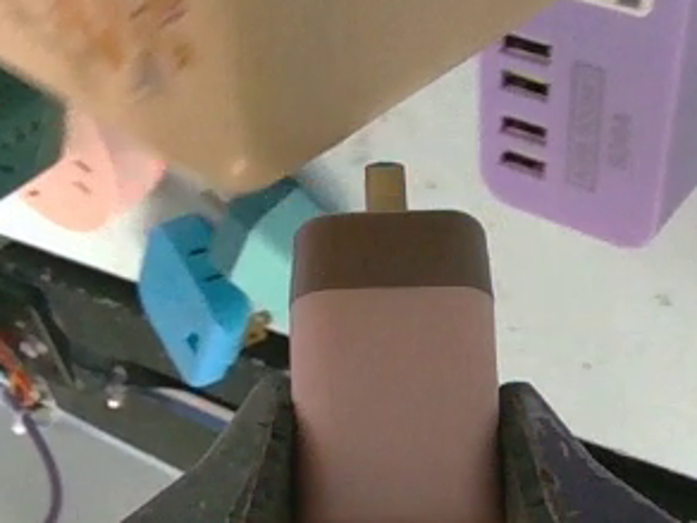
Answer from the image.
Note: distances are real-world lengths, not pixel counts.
The point at (x=237, y=502) and the point at (x=163, y=197) are 33.8 centimeters apart.
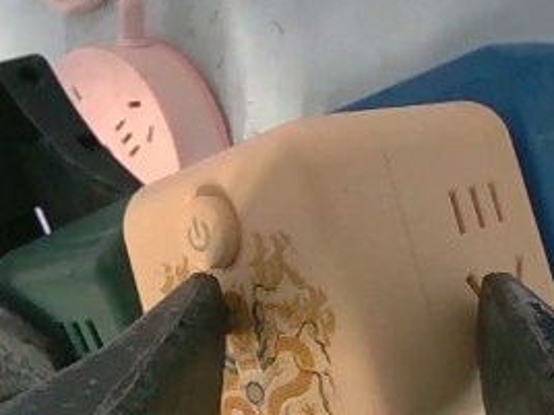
The point at (x=431, y=323) and the point at (x=397, y=145) are 3.1 centimeters apart.
